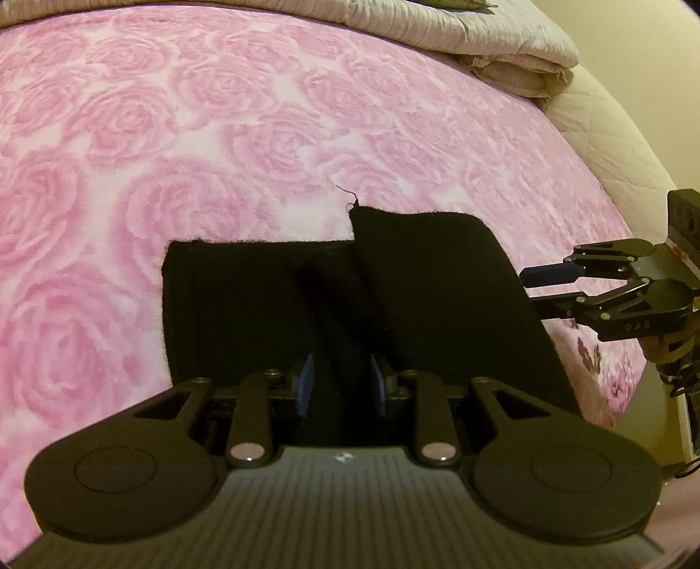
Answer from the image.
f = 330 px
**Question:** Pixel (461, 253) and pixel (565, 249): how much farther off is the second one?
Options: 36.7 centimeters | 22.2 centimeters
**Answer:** 22.2 centimeters

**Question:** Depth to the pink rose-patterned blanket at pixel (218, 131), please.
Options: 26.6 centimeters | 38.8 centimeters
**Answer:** 26.6 centimeters

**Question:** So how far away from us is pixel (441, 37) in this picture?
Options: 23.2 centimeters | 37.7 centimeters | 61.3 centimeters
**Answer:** 61.3 centimeters

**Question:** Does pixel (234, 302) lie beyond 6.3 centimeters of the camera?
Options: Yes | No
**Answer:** Yes

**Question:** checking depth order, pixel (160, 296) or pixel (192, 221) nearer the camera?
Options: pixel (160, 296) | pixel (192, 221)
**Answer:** pixel (160, 296)

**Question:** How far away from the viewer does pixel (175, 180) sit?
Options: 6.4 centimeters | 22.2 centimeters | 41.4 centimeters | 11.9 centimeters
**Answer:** 22.2 centimeters

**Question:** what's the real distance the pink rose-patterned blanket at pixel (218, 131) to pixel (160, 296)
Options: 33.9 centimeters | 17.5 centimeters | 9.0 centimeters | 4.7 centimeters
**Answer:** 17.5 centimeters

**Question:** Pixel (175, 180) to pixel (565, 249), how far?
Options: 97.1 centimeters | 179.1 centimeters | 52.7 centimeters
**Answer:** 52.7 centimeters

